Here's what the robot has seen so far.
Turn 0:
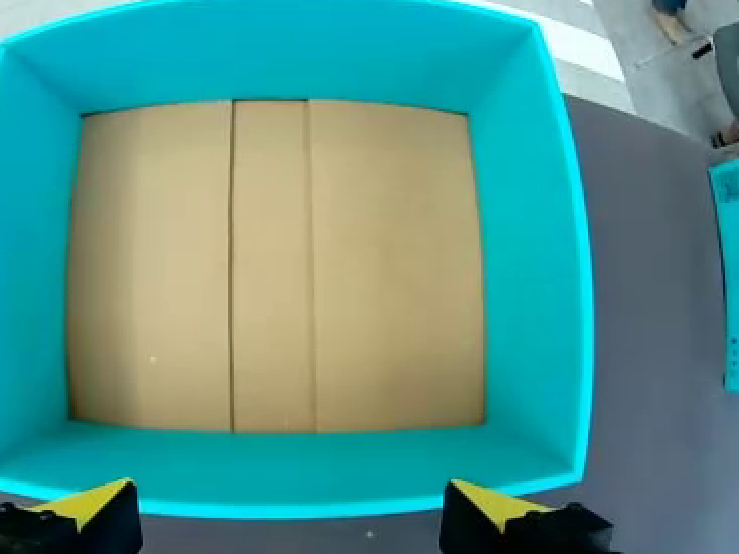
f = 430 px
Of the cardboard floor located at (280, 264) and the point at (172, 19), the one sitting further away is the cardboard floor located at (280, 264).
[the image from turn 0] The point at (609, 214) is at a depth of 0.40 meters.
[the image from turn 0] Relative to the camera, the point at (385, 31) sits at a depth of 0.26 meters.
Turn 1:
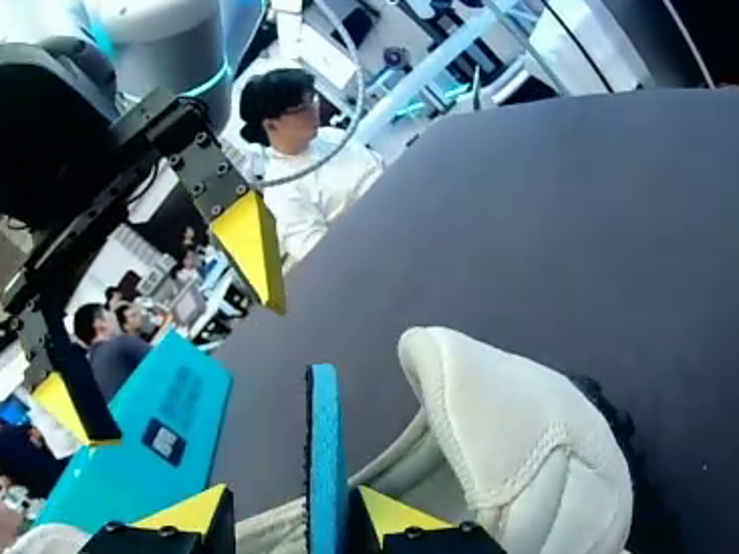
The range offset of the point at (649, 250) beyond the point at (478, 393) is 0.13 meters.
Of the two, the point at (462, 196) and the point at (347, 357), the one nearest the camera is the point at (347, 357).
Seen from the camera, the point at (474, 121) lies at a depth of 0.70 meters.
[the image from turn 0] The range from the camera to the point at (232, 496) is 0.19 meters.
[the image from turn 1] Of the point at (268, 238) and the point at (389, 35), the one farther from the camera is the point at (389, 35).
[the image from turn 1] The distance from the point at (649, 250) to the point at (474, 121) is 0.54 meters.
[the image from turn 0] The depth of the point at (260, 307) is 0.32 meters.
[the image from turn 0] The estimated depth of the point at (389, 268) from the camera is 0.34 meters.
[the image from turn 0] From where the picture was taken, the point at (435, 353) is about 0.34 meters away.
